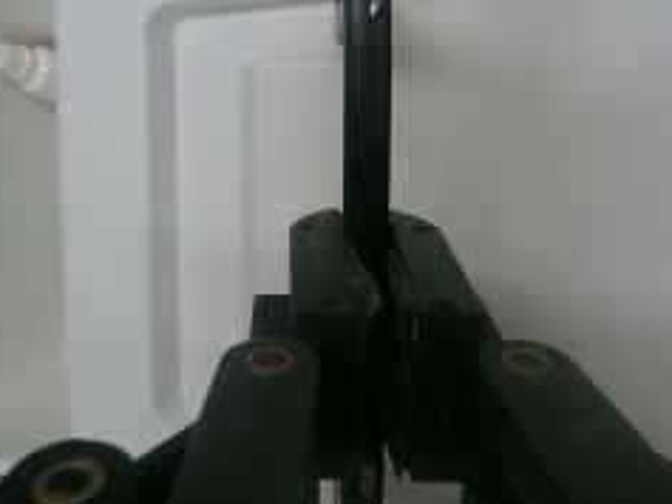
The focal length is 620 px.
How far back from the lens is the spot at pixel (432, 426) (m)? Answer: I'd estimate 0.079 meters.
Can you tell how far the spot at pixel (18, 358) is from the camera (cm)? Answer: Roughly 37.3 centimeters.
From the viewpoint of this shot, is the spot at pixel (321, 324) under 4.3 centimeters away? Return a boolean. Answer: False
